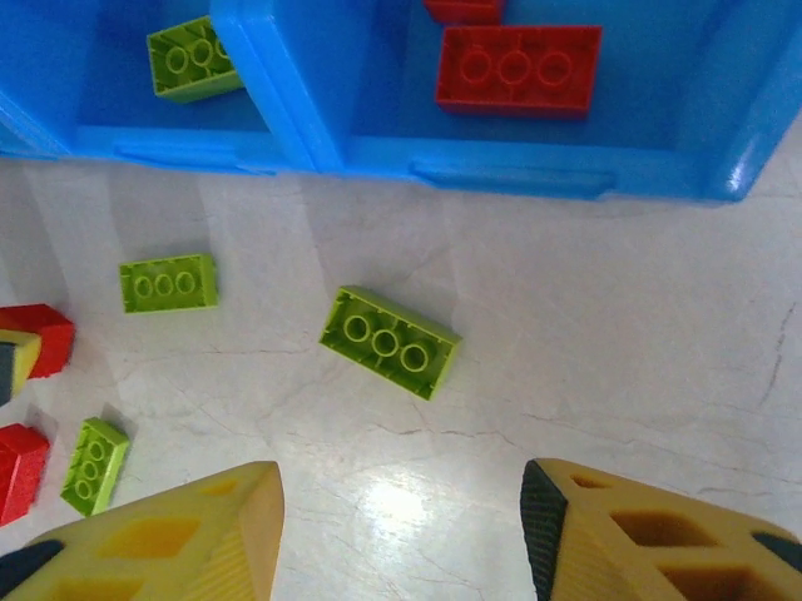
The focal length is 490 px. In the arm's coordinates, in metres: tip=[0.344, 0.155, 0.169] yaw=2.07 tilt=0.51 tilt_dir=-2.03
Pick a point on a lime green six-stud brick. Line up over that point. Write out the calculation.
Lime green six-stud brick: at (390, 342)
Spot straight below the gripper: (498, 357)
Error right in the image ~ -0.051 m
Error up in the image ~ 0.009 m
Image right, in the arm's axes = (cos(yaw), sin(yaw)) = (cos(2.07), sin(2.07)) = (-0.479, 0.878)
Image up, in the arm's axes = (-sin(yaw), cos(yaw)) = (-0.878, -0.479)
Move = error right * image right + error up * image up = -0.051 * (-0.479, 0.878) + 0.009 * (-0.878, -0.479) = (0.017, -0.049) m
Goal = tip + move = (0.344, 0.155) + (0.017, -0.049) = (0.361, 0.106) m
Distance to move = sqrt(0.017**2 + (-0.049)**2) = 0.052 m
Lined up before the move (within 0.02 m)? 0.052 >= 0.02, so no
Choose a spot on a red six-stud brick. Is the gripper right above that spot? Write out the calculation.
Red six-stud brick: at (516, 69)
Spot straight below the gripper: (498, 357)
Error right in the image ~ 0.011 m
Error up in the image ~ 0.127 m
Image right, in the arm's axes = (cos(yaw), sin(yaw)) = (cos(2.07), sin(2.07)) = (-0.479, 0.878)
Image up, in the arm's axes = (-sin(yaw), cos(yaw)) = (-0.878, -0.479)
Move = error right * image right + error up * image up = 0.011 * (-0.479, 0.878) + 0.127 * (-0.878, -0.479) = (-0.117, -0.051) m
Goal = tip + move = (0.344, 0.155) + (-0.117, -0.051) = (0.227, 0.104) m
Distance to move = sqrt((-0.117)**2 + (-0.051)**2) = 0.128 m
Lined up (within 0.02 m)? 0.128 >= 0.02, so no
